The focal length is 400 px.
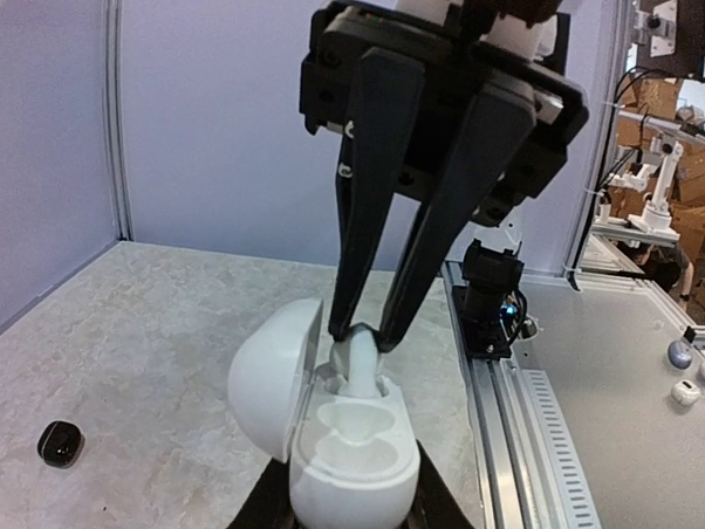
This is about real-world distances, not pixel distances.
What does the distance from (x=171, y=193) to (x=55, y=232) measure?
27.2 cm

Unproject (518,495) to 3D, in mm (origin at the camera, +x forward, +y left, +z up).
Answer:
(342, -171, -240)

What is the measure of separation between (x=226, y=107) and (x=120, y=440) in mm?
617

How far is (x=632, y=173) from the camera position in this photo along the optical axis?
3.483 ft

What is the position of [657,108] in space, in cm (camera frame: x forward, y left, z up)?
(279.8, -288.8, 144.5)

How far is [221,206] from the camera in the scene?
0.806 meters

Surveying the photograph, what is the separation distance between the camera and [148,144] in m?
0.763

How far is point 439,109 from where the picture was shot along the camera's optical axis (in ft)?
0.385

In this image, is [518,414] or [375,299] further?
[375,299]

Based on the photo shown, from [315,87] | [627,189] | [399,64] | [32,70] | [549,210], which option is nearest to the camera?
[399,64]

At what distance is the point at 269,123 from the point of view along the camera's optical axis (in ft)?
2.363

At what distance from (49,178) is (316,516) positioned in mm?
797

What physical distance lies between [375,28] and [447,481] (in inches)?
15.58

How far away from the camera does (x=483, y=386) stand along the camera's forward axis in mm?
489

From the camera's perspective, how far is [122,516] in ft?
0.910

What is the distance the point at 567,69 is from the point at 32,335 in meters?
1.035

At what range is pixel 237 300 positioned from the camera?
63.4cm

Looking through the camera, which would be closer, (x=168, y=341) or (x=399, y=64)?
(x=399, y=64)

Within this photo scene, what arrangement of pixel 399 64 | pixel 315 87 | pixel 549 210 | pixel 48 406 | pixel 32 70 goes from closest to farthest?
pixel 399 64 < pixel 315 87 < pixel 48 406 < pixel 32 70 < pixel 549 210

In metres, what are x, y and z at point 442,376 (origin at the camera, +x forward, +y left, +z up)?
(0.506, -0.118, -0.148)

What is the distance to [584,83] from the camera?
623mm

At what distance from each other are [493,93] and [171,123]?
2.626 feet
